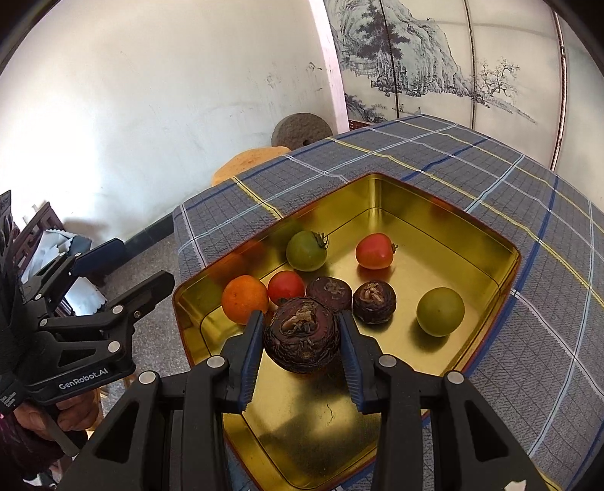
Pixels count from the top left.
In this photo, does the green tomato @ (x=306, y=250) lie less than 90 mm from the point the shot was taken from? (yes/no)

no

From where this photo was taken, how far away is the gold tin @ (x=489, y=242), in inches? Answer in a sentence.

The gold tin @ (x=489, y=242) is at a depth of 5.9 in.

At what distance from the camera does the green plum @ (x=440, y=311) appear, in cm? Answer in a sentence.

The green plum @ (x=440, y=311) lies at roughly 13.3 cm from the camera.

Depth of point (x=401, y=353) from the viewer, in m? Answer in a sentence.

In this image, the depth of point (x=401, y=353) is roughly 0.147 m.

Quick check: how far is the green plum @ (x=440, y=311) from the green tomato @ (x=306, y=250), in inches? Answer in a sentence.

The 3D distance between the green plum @ (x=440, y=311) and the green tomato @ (x=306, y=250) comes to 4.6 in.

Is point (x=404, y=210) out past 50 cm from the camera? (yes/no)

no

